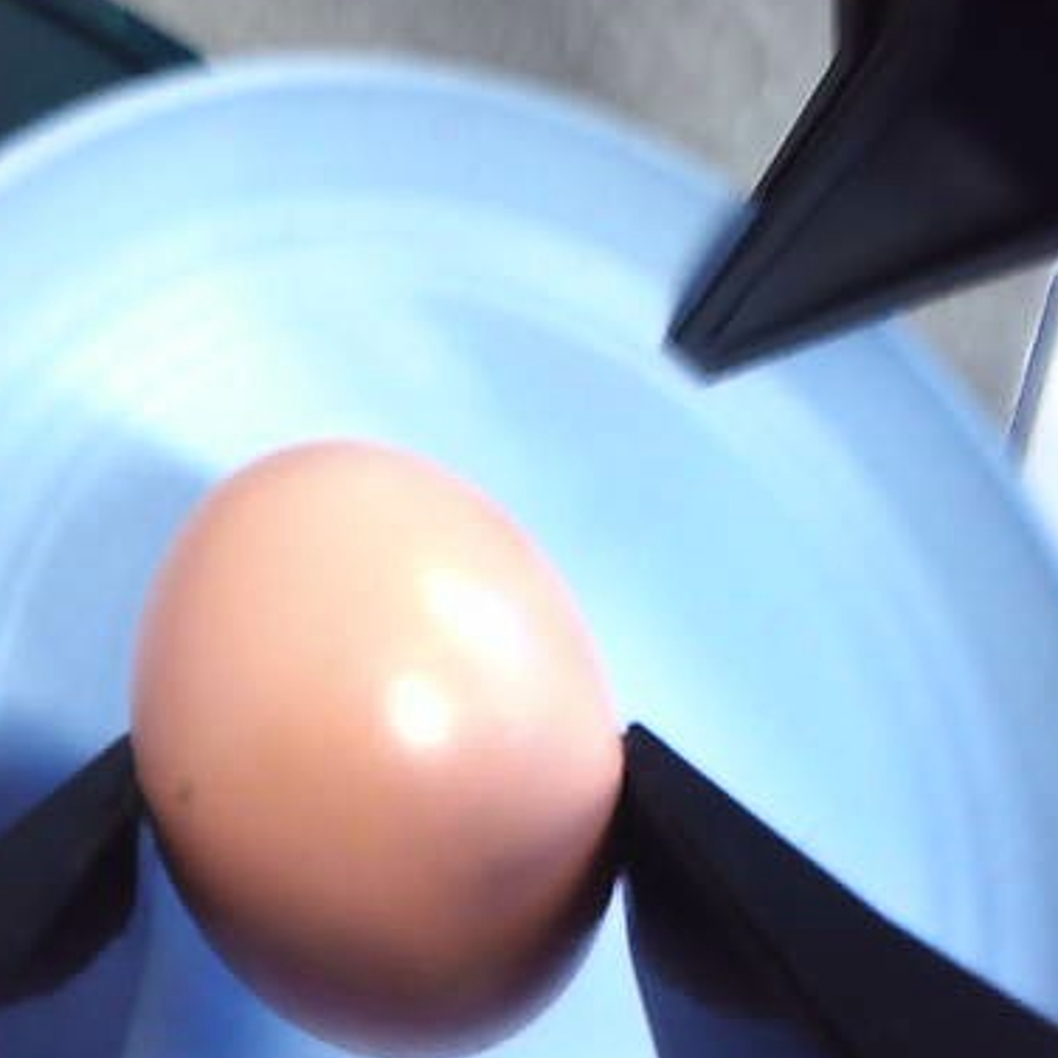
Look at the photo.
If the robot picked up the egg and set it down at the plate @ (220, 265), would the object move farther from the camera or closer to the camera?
farther

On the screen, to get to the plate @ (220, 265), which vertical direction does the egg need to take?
up

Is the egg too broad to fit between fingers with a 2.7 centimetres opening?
yes

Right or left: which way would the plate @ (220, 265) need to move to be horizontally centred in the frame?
right

